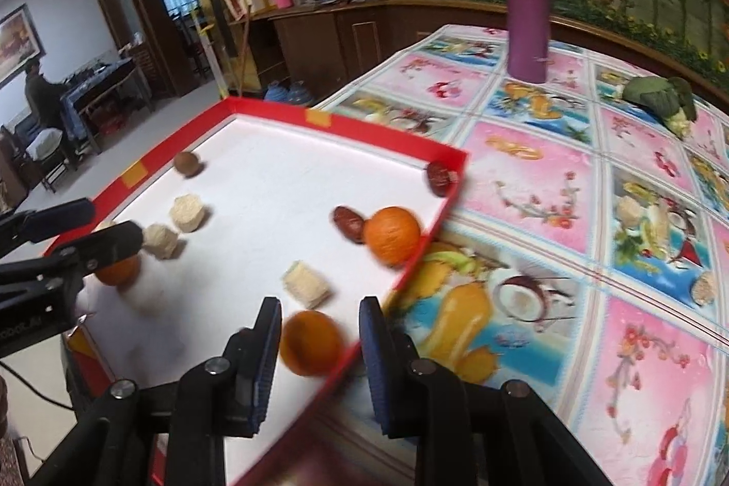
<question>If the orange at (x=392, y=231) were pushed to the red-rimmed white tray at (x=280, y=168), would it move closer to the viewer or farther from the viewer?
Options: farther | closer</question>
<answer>farther</answer>
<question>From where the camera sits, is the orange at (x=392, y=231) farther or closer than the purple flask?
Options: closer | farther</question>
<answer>closer</answer>
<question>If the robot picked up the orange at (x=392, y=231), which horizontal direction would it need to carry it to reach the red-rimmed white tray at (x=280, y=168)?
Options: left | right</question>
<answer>left</answer>
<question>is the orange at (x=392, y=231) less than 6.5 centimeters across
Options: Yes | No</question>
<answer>Yes</answer>
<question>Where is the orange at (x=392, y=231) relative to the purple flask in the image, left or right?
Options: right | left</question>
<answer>left</answer>
